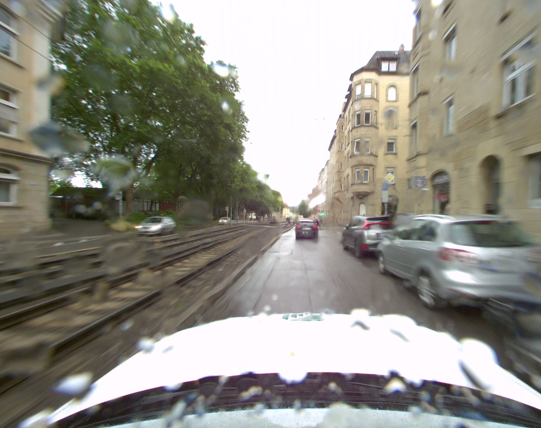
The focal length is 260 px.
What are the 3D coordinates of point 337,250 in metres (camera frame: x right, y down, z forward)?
(3.16, 1.66, 11.54)

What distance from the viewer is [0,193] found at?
16.2 m

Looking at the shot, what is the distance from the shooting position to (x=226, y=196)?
66.4 meters

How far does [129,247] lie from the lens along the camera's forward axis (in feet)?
39.7

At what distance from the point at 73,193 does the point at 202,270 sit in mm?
40628

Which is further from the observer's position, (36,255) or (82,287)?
(36,255)

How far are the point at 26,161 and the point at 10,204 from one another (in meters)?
2.60

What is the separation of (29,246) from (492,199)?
2068 cm

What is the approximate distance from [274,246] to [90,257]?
24.6ft

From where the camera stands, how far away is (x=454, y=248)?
362 cm

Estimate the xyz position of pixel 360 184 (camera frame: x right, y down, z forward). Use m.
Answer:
(10.88, -3.41, 29.41)

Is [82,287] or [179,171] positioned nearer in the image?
[82,287]

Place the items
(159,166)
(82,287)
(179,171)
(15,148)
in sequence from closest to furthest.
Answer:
1. (82,287)
2. (15,148)
3. (179,171)
4. (159,166)

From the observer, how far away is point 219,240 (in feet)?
57.1

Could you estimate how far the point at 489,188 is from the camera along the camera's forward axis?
8838 mm

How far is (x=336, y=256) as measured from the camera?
9.88 m

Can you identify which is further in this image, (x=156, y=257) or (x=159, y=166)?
(x=159, y=166)

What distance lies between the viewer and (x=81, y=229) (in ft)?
74.3

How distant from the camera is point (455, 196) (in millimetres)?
10317

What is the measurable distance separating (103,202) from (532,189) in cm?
4940

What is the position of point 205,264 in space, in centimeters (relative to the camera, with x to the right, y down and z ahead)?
(-207, 163, 875)

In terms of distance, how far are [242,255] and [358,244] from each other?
14.7 ft

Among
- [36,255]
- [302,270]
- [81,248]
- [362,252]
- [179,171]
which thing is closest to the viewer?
[302,270]
